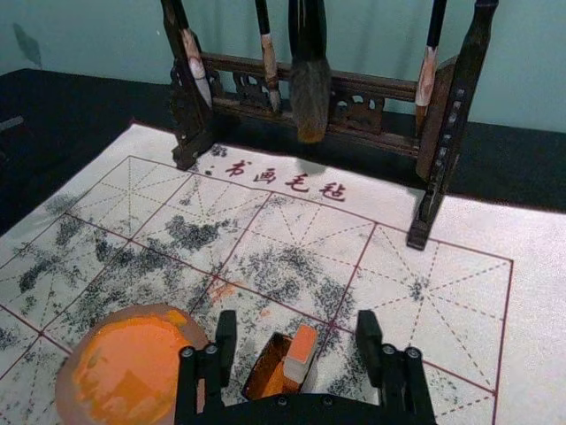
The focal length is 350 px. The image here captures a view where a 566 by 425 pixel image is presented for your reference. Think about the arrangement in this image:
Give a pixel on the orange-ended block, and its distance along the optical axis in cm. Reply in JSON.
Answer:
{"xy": [298, 357], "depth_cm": 16.0}

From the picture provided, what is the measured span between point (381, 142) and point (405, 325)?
13.8 cm

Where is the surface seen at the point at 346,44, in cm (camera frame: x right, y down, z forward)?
(6.9, -17.8, 36.6)

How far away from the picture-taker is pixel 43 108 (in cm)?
53.5

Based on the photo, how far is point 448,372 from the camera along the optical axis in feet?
0.678

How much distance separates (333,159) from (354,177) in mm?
33

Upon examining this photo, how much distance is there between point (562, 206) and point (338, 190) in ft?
0.582

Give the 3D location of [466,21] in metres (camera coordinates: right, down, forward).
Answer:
(0.164, -0.169, 0.305)

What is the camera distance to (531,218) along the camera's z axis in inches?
10.54

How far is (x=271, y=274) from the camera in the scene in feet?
0.888

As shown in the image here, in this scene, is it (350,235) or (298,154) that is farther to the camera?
(298,154)

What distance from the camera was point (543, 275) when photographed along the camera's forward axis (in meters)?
0.237

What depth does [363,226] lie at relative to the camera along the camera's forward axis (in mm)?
288

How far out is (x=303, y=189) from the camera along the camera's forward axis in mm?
326

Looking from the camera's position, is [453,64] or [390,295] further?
[390,295]

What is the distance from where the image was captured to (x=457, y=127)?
221 millimetres

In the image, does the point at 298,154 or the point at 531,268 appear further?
the point at 298,154

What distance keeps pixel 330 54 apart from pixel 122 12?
0.998 feet
